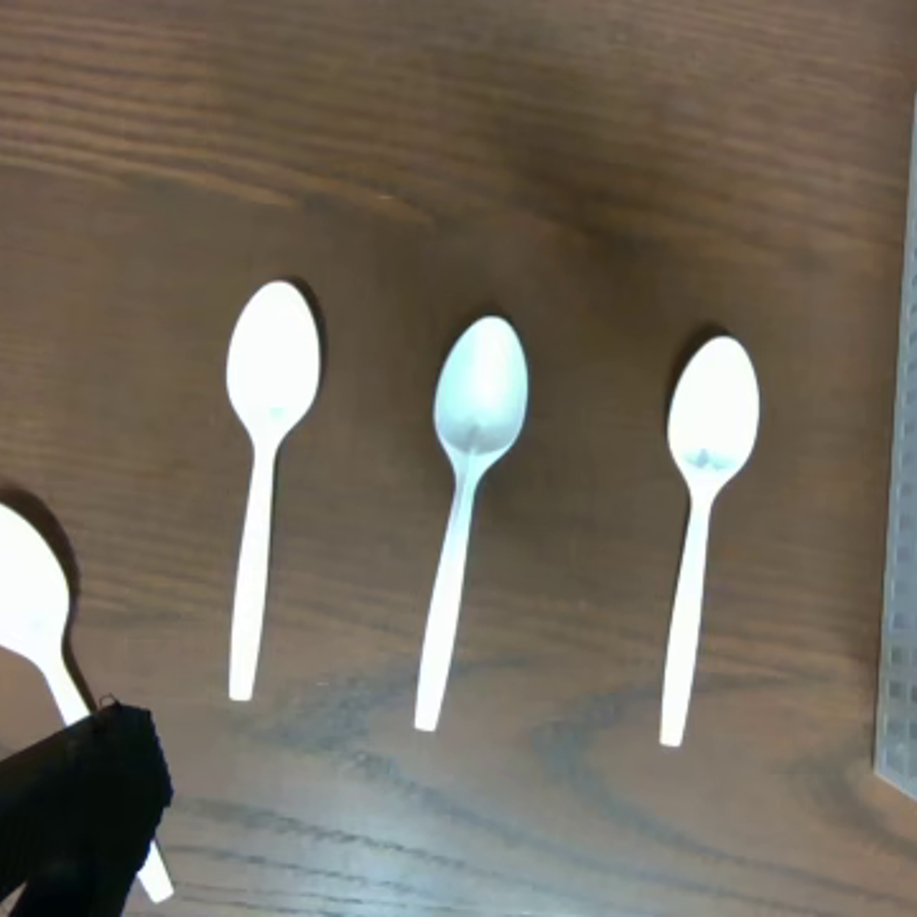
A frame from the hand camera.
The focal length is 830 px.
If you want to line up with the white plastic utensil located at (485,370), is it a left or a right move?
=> Left, judging by the image.
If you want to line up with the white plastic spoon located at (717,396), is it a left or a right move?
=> Right, judging by the image.
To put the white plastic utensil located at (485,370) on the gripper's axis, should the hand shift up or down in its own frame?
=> Go down.
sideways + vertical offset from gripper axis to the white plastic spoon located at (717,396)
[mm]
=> The gripper should go 75 millimetres right and 56 millimetres down.
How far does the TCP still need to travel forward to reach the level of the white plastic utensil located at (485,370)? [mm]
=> Estimated 250 millimetres.
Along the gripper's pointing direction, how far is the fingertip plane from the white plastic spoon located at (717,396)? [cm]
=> Approximately 25.2 centimetres.
